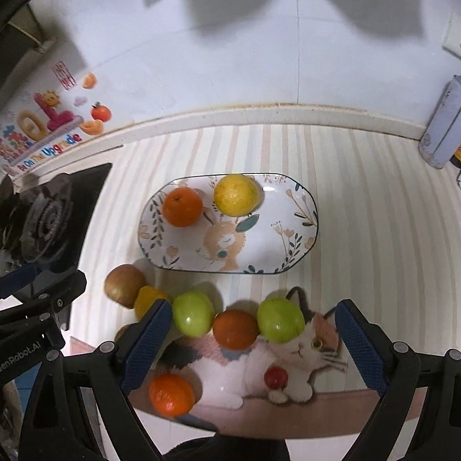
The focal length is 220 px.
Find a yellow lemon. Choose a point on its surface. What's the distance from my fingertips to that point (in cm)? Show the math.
Where the fingertips would meet: at (254, 301), depth ~ 12.9 cm
Yellow lemon: at (236, 195), depth ~ 28.2 cm
Forward = object depth - fingertip depth = 28.2 - 12.9 = 15.3 cm
Right of the fingertips ~ -2.2 cm
Down from the fingertips ~ -9.6 cm
Straight-line distance = sqrt(forward**2 + right**2 + down**2) = sqrt(15.3**2 + (-2.2)**2 + (-9.6)**2) = 18.2 cm
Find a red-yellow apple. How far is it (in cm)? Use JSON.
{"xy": [125, 285], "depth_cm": 26.3}
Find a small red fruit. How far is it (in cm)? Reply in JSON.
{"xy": [275, 377], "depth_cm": 23.3}
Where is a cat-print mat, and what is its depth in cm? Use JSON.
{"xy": [289, 362], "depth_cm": 25.6}
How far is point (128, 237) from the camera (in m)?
0.35
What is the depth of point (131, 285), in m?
0.27
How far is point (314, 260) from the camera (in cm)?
30.2
